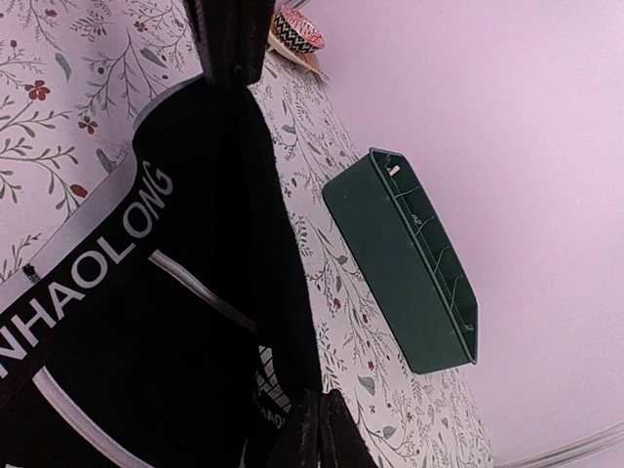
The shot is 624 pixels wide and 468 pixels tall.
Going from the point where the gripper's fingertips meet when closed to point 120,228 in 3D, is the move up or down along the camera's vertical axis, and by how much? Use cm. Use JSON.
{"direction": "up", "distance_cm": 5.4}

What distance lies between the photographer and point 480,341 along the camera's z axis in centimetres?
57.2

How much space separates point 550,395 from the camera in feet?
1.653

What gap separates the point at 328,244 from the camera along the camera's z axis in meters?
0.375

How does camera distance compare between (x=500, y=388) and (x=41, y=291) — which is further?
(x=500, y=388)

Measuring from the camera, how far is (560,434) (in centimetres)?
49.1

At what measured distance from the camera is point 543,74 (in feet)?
1.516

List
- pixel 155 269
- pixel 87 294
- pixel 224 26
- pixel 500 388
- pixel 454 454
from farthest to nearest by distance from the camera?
pixel 500 388
pixel 454 454
pixel 155 269
pixel 87 294
pixel 224 26

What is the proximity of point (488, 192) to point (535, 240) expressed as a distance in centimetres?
12.5

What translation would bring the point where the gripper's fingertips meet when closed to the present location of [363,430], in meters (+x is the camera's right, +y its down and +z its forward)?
(0.044, 0.132, 0.175)

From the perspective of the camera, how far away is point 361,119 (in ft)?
2.093

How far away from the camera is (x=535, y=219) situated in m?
0.506

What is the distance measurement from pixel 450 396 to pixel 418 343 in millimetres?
199

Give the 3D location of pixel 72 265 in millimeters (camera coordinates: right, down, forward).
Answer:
(-123, 17, 139)

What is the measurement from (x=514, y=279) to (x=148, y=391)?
60.0 cm

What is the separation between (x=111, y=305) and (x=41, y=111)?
0.133 meters

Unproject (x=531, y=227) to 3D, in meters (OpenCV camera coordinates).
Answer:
(0.393, -0.007, 0.511)

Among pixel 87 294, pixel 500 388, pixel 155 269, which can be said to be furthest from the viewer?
pixel 500 388

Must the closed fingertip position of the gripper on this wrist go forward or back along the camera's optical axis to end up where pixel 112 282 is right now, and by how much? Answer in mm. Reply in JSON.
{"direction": "forward", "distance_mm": 59}

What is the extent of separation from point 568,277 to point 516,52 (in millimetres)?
429

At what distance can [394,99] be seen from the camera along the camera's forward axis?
0.602 m

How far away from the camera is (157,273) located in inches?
6.90

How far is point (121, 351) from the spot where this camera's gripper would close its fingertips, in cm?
11.0

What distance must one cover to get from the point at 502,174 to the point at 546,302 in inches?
10.06

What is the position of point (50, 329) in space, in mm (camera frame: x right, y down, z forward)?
(-121, 45, 115)

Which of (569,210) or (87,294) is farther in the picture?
(569,210)

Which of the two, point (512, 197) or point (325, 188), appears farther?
point (512, 197)
